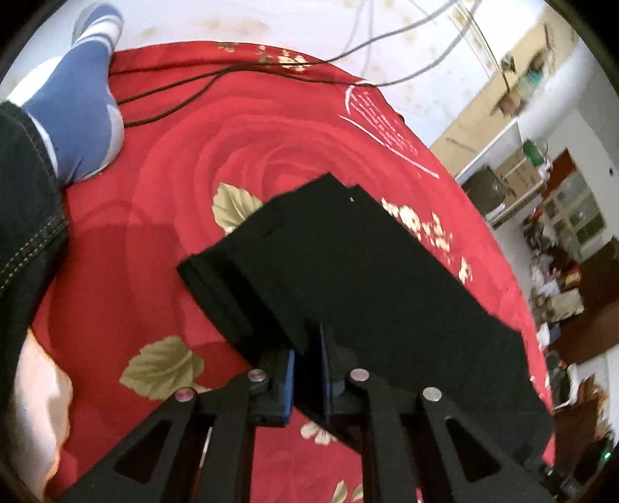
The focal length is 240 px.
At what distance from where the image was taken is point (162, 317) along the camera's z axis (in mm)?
105

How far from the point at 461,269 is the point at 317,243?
185 mm

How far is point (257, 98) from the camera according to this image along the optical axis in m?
0.207

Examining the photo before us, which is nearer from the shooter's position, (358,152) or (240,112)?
(240,112)

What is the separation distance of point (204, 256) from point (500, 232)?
3220 millimetres

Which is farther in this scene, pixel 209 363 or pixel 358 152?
pixel 358 152

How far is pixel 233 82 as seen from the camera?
7.96 inches

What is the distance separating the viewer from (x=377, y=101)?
0.335m

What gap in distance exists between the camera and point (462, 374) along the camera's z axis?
0.506 feet

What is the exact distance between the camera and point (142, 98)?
5.91 inches

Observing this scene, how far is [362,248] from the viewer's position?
17.0 centimetres

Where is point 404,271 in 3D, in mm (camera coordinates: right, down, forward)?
(78, 4, 177)

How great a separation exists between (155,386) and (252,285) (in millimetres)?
75

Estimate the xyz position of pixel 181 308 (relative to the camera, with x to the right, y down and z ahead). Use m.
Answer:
(-0.065, 0.023, 0.111)

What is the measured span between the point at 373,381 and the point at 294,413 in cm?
6.0

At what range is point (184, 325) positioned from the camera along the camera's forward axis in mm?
108

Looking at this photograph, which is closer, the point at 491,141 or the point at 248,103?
the point at 248,103

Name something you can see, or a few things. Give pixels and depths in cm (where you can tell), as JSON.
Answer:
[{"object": "blue sock", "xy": [77, 105]}, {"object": "bedspread", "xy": [174, 174], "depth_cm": 14.0}, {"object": "pants", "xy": [368, 271], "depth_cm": 16.3}]
